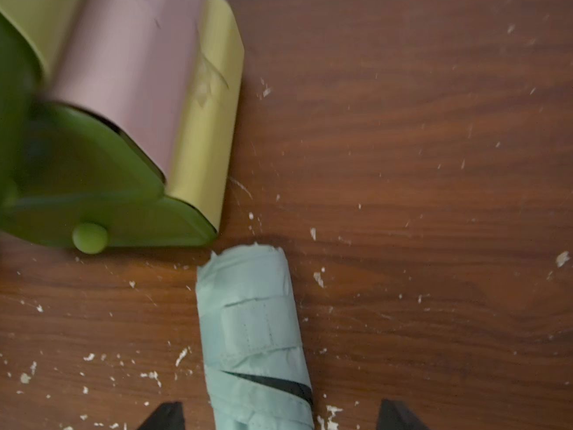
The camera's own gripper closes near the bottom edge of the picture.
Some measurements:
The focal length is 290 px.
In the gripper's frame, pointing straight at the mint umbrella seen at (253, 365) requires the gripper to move down.
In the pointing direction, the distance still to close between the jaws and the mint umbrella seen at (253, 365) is 7 centimetres.
